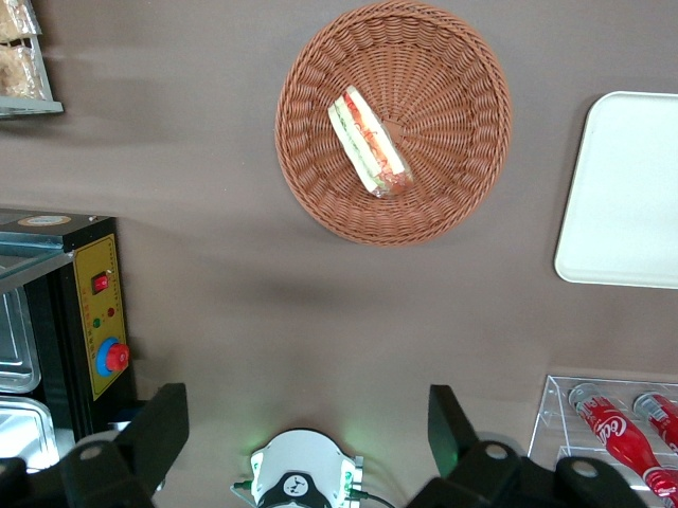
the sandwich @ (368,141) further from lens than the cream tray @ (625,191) Nope
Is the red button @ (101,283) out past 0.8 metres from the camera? Nope
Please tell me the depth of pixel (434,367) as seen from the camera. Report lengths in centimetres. About 67.9 centimetres
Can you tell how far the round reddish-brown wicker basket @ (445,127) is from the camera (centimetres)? About 54.4 centimetres
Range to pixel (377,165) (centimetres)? About 46.3 centimetres
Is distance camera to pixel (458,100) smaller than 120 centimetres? Yep
